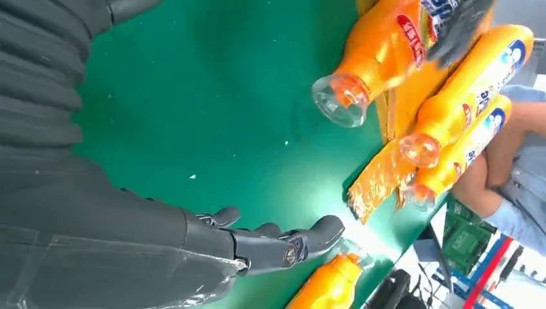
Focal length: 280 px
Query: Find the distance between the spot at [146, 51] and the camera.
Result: Around 191 millimeters.
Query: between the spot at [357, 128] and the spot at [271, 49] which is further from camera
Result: The spot at [357, 128] is the more distant one.
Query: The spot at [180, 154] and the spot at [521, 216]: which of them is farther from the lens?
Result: The spot at [521, 216] lies farther out.
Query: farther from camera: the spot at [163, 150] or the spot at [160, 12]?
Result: The spot at [163, 150] is more distant.
